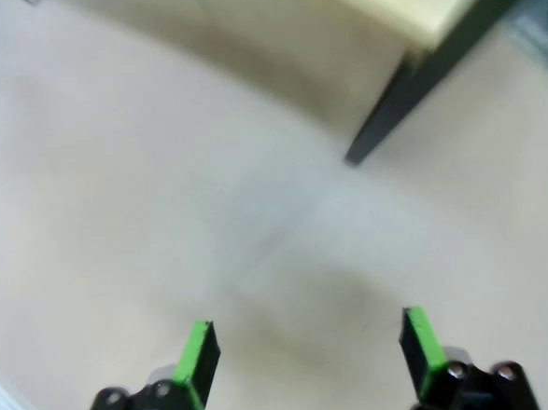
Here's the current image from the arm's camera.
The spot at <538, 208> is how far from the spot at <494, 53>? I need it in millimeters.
140 mm
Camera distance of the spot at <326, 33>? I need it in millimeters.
243 mm
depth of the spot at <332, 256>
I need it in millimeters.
233 mm
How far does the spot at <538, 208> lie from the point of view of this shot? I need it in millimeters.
225 mm
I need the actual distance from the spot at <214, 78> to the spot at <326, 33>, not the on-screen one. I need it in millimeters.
95 mm
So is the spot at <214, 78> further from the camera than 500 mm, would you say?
no
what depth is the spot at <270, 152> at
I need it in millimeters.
239 mm
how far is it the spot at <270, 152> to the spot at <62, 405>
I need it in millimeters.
307 mm
